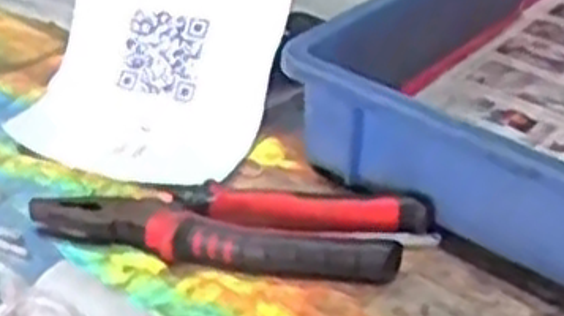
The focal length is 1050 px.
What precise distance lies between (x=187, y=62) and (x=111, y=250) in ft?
0.564

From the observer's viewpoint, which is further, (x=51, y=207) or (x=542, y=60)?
(x=542, y=60)

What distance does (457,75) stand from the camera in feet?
2.505

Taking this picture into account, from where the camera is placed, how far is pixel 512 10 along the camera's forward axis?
0.828m

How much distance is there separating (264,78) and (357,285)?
0.178m

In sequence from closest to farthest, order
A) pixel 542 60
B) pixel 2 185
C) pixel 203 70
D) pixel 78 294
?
1. pixel 78 294
2. pixel 2 185
3. pixel 203 70
4. pixel 542 60

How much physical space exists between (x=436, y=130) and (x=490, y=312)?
99 millimetres

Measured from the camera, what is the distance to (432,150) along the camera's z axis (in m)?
0.570

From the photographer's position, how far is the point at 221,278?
1.833 ft

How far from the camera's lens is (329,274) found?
1.867 feet

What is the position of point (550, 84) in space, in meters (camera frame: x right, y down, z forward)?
(0.193, -0.053, 0.774)

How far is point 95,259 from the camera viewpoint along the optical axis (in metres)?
0.563

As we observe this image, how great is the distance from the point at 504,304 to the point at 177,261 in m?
0.174

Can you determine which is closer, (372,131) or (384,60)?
(372,131)

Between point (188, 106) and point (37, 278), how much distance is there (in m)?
0.183

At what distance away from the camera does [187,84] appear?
70.1 centimetres

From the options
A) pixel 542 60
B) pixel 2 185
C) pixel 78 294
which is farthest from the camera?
pixel 542 60

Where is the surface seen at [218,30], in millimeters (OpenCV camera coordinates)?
(-42, -84, 690)

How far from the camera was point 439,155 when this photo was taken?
56.9 cm

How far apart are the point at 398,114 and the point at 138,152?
0.174 metres

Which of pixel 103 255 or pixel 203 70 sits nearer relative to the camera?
pixel 103 255

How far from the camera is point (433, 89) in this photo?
0.745 meters

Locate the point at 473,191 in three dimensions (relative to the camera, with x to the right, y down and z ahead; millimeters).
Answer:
(101, 18, 570)
